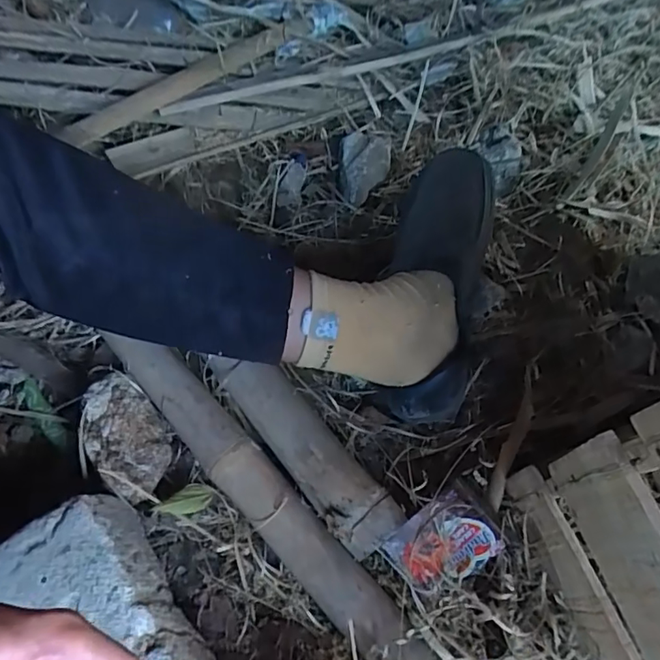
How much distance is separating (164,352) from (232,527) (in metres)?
0.173

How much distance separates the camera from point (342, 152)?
0.631 metres

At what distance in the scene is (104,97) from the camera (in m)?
0.596

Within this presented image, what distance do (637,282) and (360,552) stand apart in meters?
0.386

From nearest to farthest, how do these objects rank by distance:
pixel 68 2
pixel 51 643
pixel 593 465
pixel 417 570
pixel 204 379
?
1. pixel 51 643
2. pixel 593 465
3. pixel 417 570
4. pixel 204 379
5. pixel 68 2

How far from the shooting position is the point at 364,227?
602mm

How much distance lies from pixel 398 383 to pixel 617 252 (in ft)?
0.998

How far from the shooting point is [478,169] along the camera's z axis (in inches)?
19.30

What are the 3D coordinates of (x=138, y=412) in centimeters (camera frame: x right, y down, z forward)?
(-17.4, 7.5, 47.0)

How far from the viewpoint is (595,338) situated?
530mm

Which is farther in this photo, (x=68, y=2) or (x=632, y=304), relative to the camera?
(x=68, y=2)

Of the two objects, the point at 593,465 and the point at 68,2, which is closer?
the point at 593,465

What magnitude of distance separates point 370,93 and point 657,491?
21.54 inches

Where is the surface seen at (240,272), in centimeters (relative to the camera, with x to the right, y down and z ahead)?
(-6.8, -4.4, 39.7)

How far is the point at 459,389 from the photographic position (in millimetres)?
477

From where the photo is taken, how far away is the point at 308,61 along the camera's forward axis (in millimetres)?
656

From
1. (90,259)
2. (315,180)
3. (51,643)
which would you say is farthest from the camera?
(315,180)

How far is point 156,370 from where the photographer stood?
1.608ft

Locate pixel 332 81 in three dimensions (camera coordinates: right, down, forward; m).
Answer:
(0.004, -0.306, 0.638)

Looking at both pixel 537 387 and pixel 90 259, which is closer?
pixel 90 259

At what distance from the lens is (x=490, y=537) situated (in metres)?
0.429

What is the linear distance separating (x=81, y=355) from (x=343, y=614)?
35.8cm

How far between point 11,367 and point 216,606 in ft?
1.037
